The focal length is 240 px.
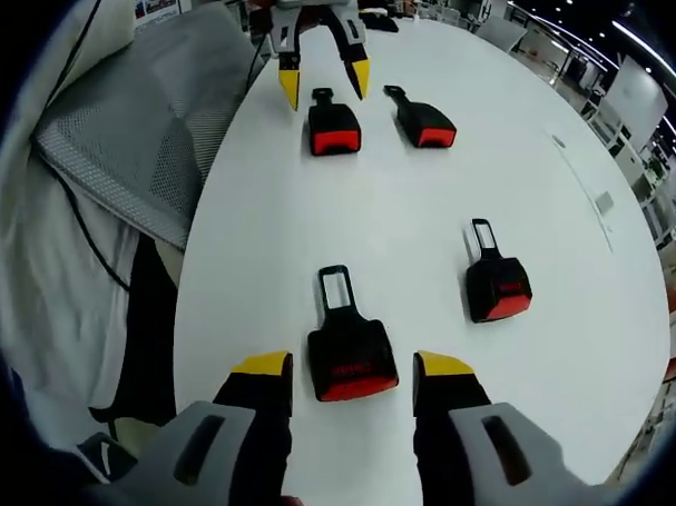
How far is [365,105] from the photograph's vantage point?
293 millimetres

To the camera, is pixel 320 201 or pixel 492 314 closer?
pixel 492 314

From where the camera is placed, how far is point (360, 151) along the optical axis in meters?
0.242

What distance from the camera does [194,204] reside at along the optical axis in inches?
8.87

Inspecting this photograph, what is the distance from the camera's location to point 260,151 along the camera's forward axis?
239 mm

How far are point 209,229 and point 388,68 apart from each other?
46.0 cm

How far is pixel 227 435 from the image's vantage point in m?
0.047

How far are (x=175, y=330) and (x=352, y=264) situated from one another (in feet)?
0.511

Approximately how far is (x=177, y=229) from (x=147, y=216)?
0.037m

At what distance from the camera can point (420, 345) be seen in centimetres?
15.6

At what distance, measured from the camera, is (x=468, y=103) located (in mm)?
334

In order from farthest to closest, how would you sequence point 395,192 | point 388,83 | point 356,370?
point 388,83 > point 395,192 > point 356,370

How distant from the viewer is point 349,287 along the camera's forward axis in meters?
0.170

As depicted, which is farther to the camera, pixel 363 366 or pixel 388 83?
pixel 388 83

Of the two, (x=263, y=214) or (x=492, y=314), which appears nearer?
(x=492, y=314)

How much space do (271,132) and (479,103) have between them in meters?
0.406

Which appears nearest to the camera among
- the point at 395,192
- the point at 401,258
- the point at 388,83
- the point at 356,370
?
the point at 356,370

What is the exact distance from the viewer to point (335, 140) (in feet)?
0.707

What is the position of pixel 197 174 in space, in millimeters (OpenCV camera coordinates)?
(-171, -96, 240)

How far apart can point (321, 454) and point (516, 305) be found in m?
0.183

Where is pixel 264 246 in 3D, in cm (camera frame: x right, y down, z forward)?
(-6.0, -0.6, 18.7)

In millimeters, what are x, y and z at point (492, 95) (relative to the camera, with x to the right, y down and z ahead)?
(372, -385, 383)

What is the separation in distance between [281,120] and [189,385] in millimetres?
307
